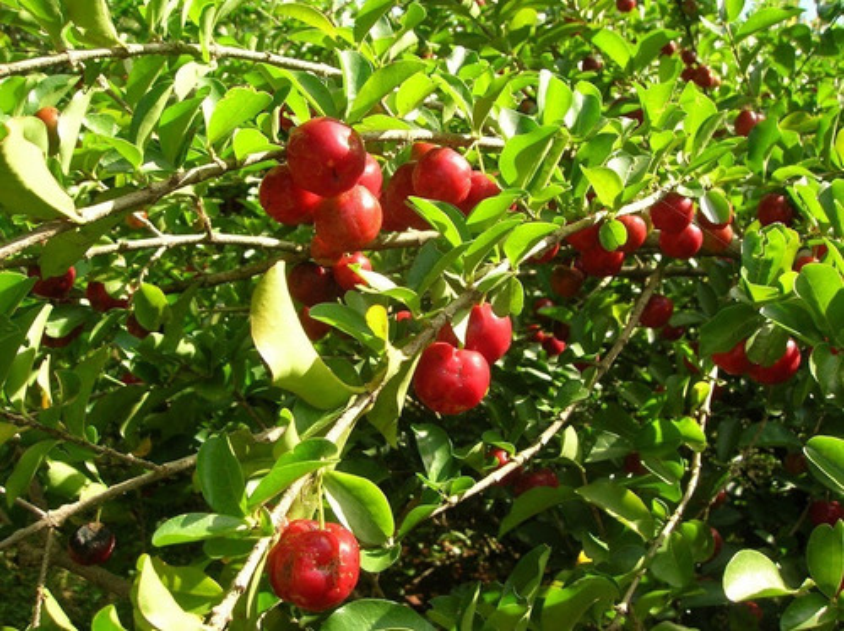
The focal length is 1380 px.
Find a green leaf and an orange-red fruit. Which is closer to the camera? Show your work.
Green leaf: at (291, 346), depth: about 33.9 cm
Orange-red fruit: at (326, 156), depth: about 38.0 cm
Comparison: 33.9 < 38.0
Closer to the camera: green leaf
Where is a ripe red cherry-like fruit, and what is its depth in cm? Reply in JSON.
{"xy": [314, 564], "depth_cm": 32.6}
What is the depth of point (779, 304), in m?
0.423
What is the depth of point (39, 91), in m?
0.444
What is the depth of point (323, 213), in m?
0.410
